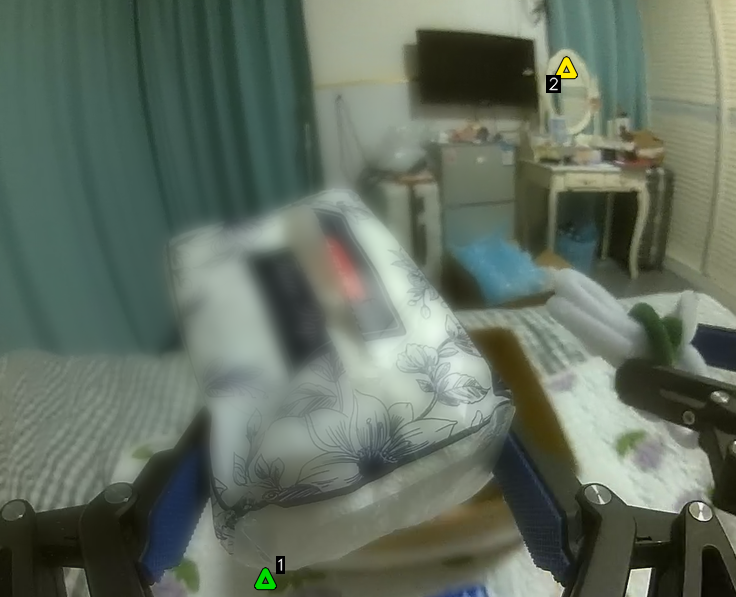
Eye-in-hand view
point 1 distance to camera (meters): 0.3
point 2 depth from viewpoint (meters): 1.8
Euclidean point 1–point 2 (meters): 2.5
